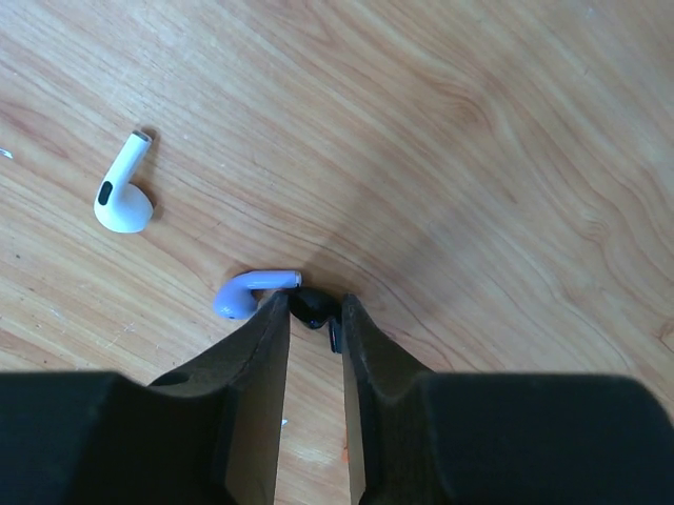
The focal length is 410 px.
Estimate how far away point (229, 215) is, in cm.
13.7
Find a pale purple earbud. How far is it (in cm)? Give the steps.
Location: (235, 302)
Edge pixels: (217, 312), (285, 270)
Apparent span = √((285 - 217)² + (312 - 270)²) = 80 px
Real span ≈ 2.8 cm
Depth = focal length × real span / apparent span = 410 × 2.8 / 80 = 14.3 cm
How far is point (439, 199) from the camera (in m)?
0.129
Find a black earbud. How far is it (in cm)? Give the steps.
Location: (314, 307)
Edge pixels: (309, 326), (334, 299)
Apparent span = √((334 - 309)² + (326 - 299)²) = 37 px
Real span ≈ 1.4 cm
Depth = focal length × real span / apparent span = 410 × 1.4 / 37 = 15.5 cm
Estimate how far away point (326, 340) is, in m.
0.161
